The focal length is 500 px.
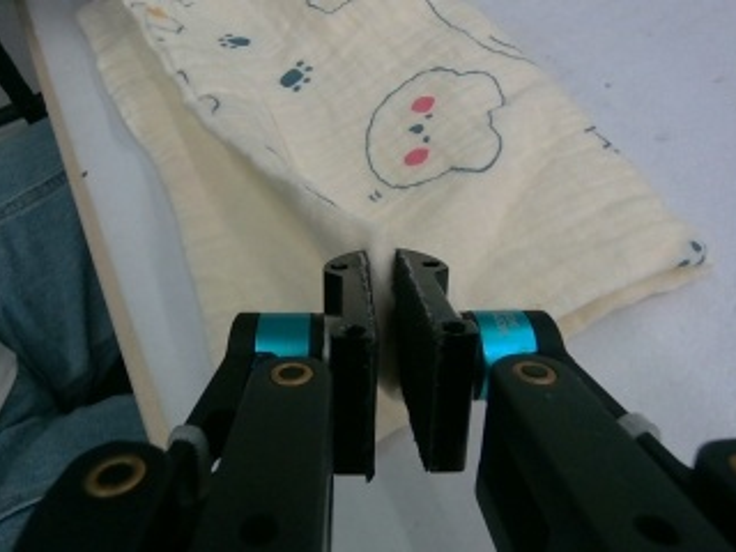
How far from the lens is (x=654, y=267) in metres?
0.150

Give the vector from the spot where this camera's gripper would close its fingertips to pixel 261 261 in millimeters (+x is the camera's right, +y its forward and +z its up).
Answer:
(-36, 52, 14)

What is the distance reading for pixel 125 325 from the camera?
0.524ft

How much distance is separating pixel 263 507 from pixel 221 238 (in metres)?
0.136

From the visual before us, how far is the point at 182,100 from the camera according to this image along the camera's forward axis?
0.208 m

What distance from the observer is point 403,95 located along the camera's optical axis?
0.201 meters

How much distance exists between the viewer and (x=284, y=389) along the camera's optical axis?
0.216ft

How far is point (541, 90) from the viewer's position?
191 millimetres

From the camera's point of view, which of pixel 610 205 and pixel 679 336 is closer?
pixel 679 336

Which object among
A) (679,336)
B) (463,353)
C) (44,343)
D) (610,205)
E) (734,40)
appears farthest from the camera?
(44,343)

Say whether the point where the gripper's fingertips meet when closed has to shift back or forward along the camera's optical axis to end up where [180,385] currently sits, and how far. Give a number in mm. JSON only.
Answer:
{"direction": "forward", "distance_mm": 33}

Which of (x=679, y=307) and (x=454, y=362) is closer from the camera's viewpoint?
(x=454, y=362)

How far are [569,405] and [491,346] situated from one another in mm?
19

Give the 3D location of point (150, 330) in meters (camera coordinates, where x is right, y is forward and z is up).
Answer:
(-0.071, 0.156, -0.018)

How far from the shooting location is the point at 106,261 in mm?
174

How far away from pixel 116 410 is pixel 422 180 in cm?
20.0

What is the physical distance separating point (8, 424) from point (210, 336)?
0.616ft

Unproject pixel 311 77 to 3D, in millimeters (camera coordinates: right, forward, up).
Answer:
(-25, 216, 87)

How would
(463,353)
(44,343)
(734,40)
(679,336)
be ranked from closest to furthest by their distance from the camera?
1. (463,353)
2. (679,336)
3. (734,40)
4. (44,343)

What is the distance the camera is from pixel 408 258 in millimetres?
107

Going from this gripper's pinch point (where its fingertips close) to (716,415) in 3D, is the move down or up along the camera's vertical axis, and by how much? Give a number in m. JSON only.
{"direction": "down", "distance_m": 0.025}

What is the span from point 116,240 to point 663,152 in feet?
0.632

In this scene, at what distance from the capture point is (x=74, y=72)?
0.238 m

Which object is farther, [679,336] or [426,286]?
[679,336]

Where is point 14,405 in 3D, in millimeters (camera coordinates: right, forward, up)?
(-198, 263, -73)

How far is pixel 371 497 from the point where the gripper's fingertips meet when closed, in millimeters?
48

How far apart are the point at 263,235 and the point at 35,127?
283 mm
